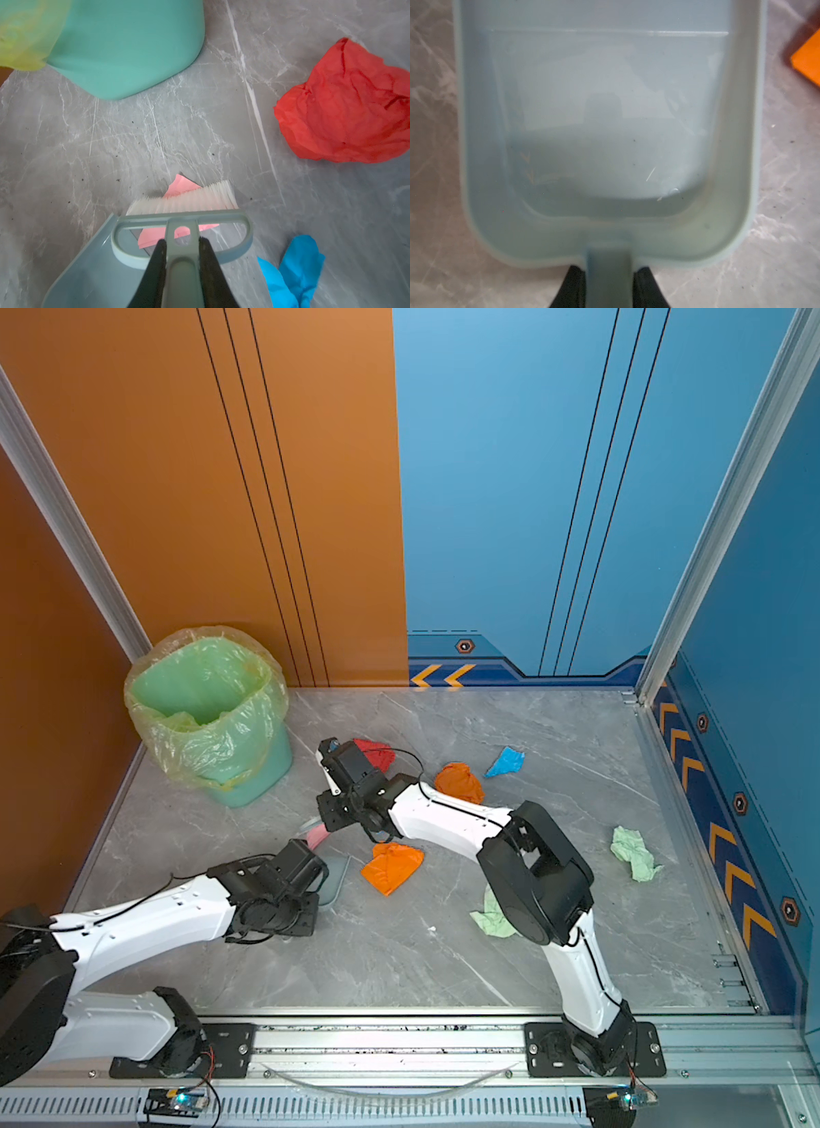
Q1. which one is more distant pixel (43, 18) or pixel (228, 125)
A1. The farther one is pixel (228, 125).

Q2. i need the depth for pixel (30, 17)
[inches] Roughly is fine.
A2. 3 inches.

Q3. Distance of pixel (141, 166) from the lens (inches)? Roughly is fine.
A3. 8 inches from the camera.

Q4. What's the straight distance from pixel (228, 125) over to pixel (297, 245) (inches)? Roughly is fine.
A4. ~5 inches

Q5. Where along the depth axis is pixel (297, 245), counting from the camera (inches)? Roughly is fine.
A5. Depth: 6 inches.

